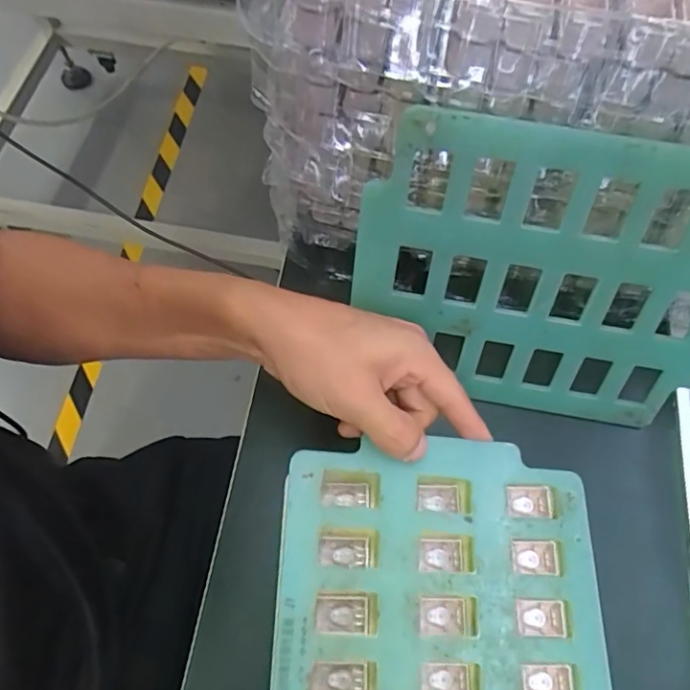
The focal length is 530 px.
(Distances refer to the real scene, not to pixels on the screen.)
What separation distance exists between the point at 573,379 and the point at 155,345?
0.271m

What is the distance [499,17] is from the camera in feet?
0.821

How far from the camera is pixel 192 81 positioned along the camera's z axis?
157.7 centimetres

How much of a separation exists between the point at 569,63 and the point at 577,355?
0.164m

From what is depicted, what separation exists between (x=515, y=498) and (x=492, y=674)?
0.332ft

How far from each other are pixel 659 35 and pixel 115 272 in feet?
1.031

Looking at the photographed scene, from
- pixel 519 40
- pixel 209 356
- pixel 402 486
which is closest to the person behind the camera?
pixel 519 40

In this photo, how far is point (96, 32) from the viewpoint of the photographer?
4.779 ft

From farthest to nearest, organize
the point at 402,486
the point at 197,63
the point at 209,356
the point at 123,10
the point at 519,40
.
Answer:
the point at 197,63
the point at 123,10
the point at 209,356
the point at 402,486
the point at 519,40

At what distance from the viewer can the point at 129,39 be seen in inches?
56.68

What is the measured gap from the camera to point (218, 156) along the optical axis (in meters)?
1.608

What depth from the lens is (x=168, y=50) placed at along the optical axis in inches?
60.13

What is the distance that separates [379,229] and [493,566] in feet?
0.655

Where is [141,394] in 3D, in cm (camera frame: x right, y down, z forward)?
(-33.6, 8.7, 89.2)

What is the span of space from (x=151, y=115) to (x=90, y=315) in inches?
55.88

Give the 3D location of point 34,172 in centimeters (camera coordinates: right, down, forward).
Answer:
(-48.2, -26.4, 87.5)

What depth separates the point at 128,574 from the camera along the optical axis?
0.395m

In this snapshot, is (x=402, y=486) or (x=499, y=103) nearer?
(x=499, y=103)

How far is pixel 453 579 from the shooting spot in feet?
0.904

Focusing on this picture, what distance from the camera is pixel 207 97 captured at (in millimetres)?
1570

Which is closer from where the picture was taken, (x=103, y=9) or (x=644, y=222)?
(x=644, y=222)

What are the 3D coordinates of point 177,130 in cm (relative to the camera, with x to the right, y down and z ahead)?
(-46.2, -58.7, 155.7)

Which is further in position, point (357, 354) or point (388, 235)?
point (388, 235)
